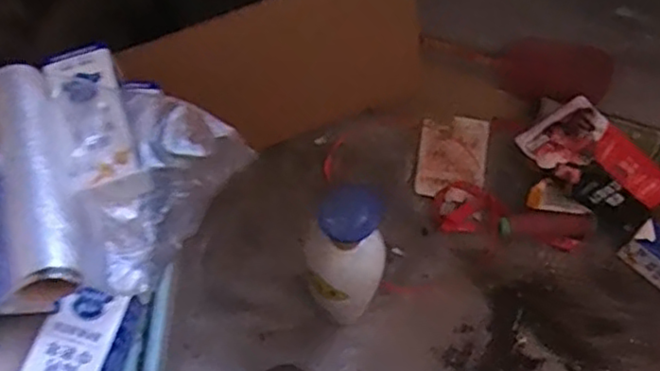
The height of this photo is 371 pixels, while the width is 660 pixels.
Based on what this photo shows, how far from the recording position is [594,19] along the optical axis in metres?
0.750

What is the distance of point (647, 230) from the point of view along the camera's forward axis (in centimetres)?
77.0

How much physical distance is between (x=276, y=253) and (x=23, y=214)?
384 mm

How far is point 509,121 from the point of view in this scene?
88.7 centimetres

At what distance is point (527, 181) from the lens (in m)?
0.839

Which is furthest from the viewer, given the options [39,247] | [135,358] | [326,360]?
[326,360]

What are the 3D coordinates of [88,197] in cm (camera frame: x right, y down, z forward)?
(-18.2, 0.9, 50.0)

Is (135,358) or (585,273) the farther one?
(585,273)

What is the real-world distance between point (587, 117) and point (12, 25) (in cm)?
71.0

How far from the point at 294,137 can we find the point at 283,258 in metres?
0.162

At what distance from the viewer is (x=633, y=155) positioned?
82.1 cm

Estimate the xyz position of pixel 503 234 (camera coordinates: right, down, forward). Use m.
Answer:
(0.210, 0.059, 0.803)

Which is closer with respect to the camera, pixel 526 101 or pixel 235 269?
pixel 235 269

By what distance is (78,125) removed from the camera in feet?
1.699

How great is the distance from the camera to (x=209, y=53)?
73.8cm

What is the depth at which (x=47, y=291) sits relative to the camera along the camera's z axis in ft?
1.475

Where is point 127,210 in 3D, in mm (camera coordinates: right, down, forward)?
(-161, 20, 527)

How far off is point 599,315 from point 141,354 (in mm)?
526

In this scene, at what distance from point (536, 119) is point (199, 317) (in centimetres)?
49.9

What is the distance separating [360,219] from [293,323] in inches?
10.19

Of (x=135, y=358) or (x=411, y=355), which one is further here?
(x=411, y=355)

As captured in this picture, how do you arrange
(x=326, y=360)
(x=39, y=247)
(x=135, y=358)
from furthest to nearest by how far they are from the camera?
(x=326, y=360)
(x=135, y=358)
(x=39, y=247)

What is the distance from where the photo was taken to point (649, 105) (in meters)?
0.837
